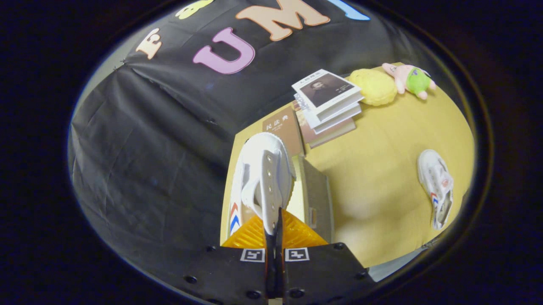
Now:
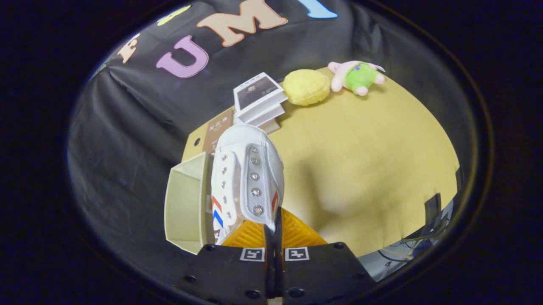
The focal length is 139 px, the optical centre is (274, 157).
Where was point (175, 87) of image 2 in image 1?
[216, 84]
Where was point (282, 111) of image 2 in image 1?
[359, 110]
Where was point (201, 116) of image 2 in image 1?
[249, 115]
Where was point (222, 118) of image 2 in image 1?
[281, 116]
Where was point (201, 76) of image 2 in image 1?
[246, 73]
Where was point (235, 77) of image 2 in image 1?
[285, 74]
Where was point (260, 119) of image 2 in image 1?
[338, 118]
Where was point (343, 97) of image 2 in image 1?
[406, 99]
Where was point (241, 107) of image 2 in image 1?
[316, 104]
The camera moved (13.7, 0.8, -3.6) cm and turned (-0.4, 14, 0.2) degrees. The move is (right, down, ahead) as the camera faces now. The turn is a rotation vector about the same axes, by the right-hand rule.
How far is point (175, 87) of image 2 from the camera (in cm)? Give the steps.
Match in image 1: (216, 84)
Lens distortion: too large to triangulate
Depth by eye ≈ 58.2 cm
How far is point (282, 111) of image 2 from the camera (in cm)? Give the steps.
Match in image 1: (359, 110)
Lens distortion: too large to triangulate
Depth by eye ≈ 41.9 cm
